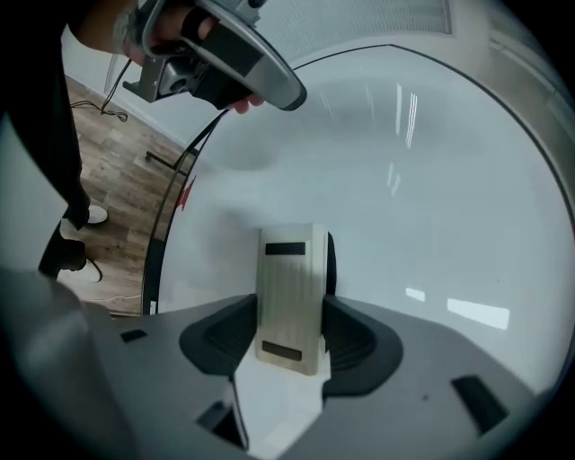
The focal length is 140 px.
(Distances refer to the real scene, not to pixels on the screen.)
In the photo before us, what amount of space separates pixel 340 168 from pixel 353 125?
0.234ft

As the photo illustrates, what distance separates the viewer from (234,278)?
0.473ft

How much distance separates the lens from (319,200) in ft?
0.40

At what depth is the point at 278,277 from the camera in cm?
9.4

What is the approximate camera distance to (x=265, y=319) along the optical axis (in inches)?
3.53

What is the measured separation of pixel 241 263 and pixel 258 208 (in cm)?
6.7

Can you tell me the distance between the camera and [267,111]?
0.869 feet

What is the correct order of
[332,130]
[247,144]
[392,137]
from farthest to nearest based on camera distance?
[247,144], [332,130], [392,137]

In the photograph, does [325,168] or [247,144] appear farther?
[247,144]

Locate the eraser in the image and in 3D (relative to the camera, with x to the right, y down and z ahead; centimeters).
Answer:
(292, 270), at (0.3, 2.9, 9.3)

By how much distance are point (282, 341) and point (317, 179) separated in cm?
14.5

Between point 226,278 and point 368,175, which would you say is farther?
point 226,278

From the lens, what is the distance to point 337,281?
0.10 m

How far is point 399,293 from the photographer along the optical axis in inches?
2.79

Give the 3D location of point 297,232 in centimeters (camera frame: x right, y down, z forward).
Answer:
(0.7, 0.2, 9.8)

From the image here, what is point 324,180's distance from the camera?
4.96 inches

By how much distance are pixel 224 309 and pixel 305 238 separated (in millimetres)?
69

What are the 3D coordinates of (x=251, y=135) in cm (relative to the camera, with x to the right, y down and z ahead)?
(-8.0, -20.0, 25.1)
